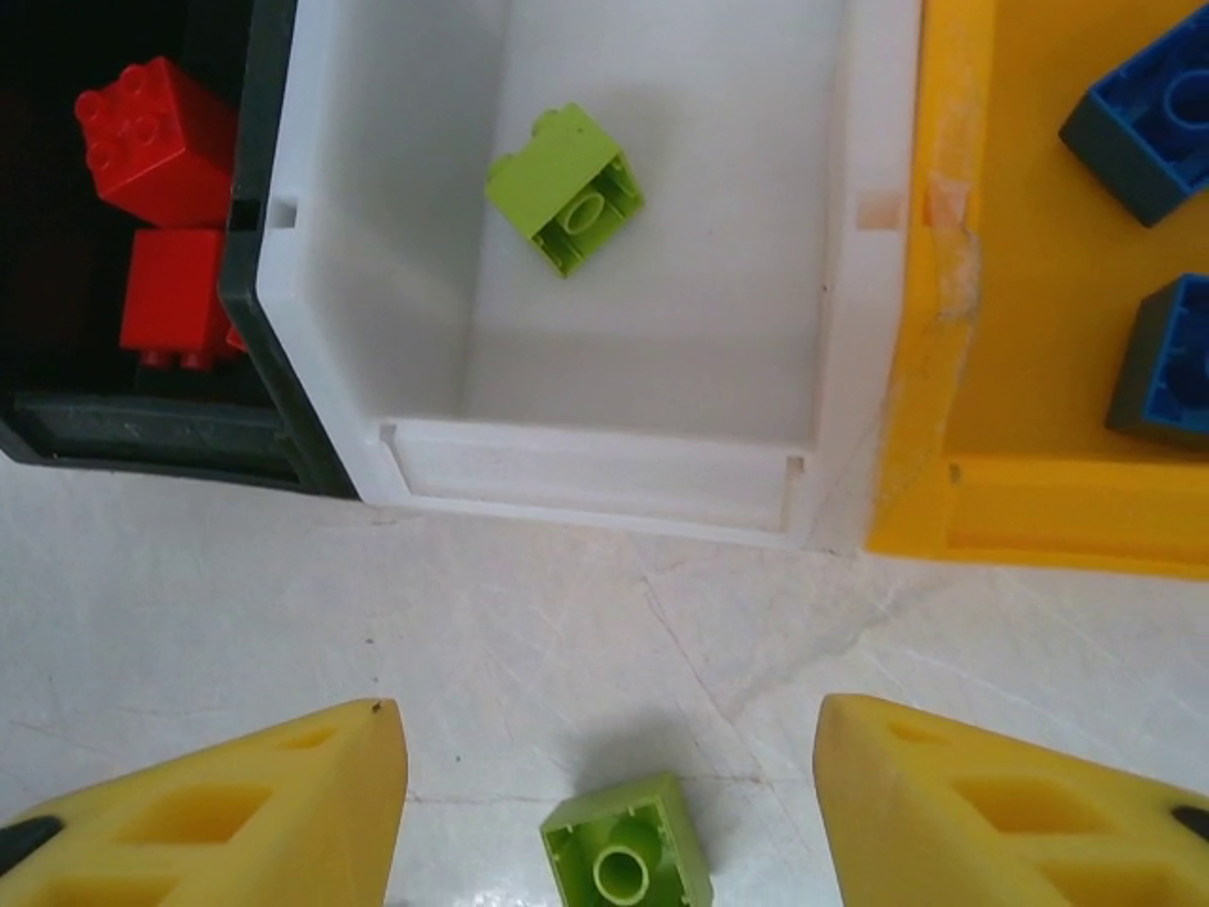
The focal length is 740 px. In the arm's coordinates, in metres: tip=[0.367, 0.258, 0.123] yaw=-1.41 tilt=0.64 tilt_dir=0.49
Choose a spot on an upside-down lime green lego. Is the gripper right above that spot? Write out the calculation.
Upside-down lime green lego: pixel (628, 860)
Spot straight below the gripper: (704, 645)
Gap right in the image ≈ -0.019 m
Gap up in the image ≈ -0.050 m
Image right, in the arm's axes = (cos(yaw), sin(yaw)) = (cos(-1.41), sin(-1.41)) = (0.160, -0.987)
Image up, in the arm's axes = (-sin(yaw), cos(yaw)) = (0.987, 0.160)
Move = gap right * image right + gap up * image up = -0.019 * (0.160, -0.987) + (-0.050) * (0.987, 0.160) = (-0.052, 0.011) m
Goal = tip + move = (0.367, 0.258) + (-0.052, 0.011) = (0.315, 0.269) m
Length of the move = sqrt((-0.052)^2 + 0.011^2) = 0.053 m
Lined up (within 0.02 m)? 0.053 >= 0.02, so no
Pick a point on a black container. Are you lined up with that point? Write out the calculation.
Black container: pixel (114, 407)
Spot straight below the gripper: (704, 645)
Gap right in the image ≈ -0.151 m
Gap up in the image ≈ 0.065 m
Image right, in the arm's axes = (cos(yaw), sin(yaw)) = (cos(-1.41), sin(-1.41)) = (0.160, -0.987)
Image up, in the arm's axes = (-sin(yaw), cos(yaw)) = (0.987, 0.160)
Move = gap right * image right + gap up * image up = -0.151 * (0.160, -0.987) + 0.065 * (0.987, 0.160) = (0.040, 0.159) m
Goal = tip + move = (0.367, 0.258) + (0.040, 0.159) = (0.407, 0.417) m
Length of the move = sqrt(0.040^2 + 0.159^2) = 0.164 m
Lined up (within 0.02 m)? 0.164 >= 0.02, so no
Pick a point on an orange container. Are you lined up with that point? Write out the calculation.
Orange container: pixel (1058, 511)
Spot straight below the gripper: (704, 645)
Gap right in the image ≈ 0.073 m
Gap up in the image ≈ 0.030 m
Image right, in the arm's axes = (cos(yaw), sin(yaw)) = (cos(-1.41), sin(-1.41)) = (0.160, -0.987)
Image up, in the arm's axes = (-sin(yaw), cos(yaw)) = (0.987, 0.160)
Move = gap right * image right + gap up * image up = 0.073 * (0.160, -0.987) + 0.030 * (0.987, 0.160) = (0.041, -0.067) m
Goal = tip + move = (0.367, 0.258) + (0.041, -0.067) = (0.408, 0.191) m
Length of the move = sqrt(0.041^2 + (-0.067)^2) = 0.079 m
Lined up (within 0.02 m)? 0.079 >= 0.02, so no
